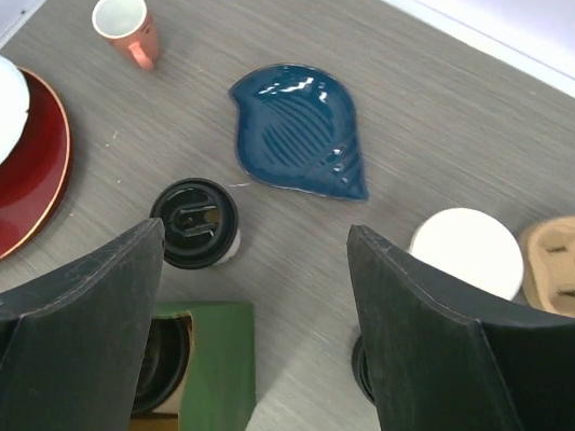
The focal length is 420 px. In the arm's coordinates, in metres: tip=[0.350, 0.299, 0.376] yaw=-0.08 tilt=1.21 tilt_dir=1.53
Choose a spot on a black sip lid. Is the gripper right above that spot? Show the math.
Black sip lid: at (196, 210)
Going straight down, the gripper lands at: (290, 300)
Gap right in the picture ≈ -0.083 m
Gap up in the picture ≈ 0.075 m
Picture right, in the arm's axes = (cos(yaw), sin(yaw)) = (cos(-0.08), sin(-0.08)) = (0.997, -0.080)
Picture up, in the arm's axes = (-sin(yaw), cos(yaw)) = (0.080, 0.997)
Move = gap right × picture right + gap up × picture up = -0.083 × (0.997, -0.080) + 0.075 × (0.080, 0.997) = (-0.077, 0.081) m
Goal = tip + move = (0.350, 0.299) + (-0.077, 0.081) = (0.273, 0.380) m
Distance to move = √((-0.077)² + 0.081²) = 0.112 m
Lined up (within 0.02 m)? 0.112 ≥ 0.02, so no
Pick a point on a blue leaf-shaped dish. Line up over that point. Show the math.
Blue leaf-shaped dish: at (297, 135)
Going straight down, the gripper lands at: (290, 300)
Gap right in the picture ≈ 0.012 m
Gap up in the picture ≈ 0.196 m
Picture right, in the arm's axes = (cos(yaw), sin(yaw)) = (cos(-0.08), sin(-0.08)) = (0.997, -0.080)
Picture up, in the arm's axes = (-sin(yaw), cos(yaw)) = (0.080, 0.997)
Move = gap right × picture right + gap up × picture up = 0.012 × (0.997, -0.080) + 0.196 × (0.080, 0.997) = (0.028, 0.194) m
Goal = tip + move = (0.350, 0.299) + (0.028, 0.194) = (0.378, 0.493) m
Distance to move = √(0.028² + 0.194²) = 0.196 m
Already lined up (within 0.02 m)? 0.196 ≥ 0.02, so no
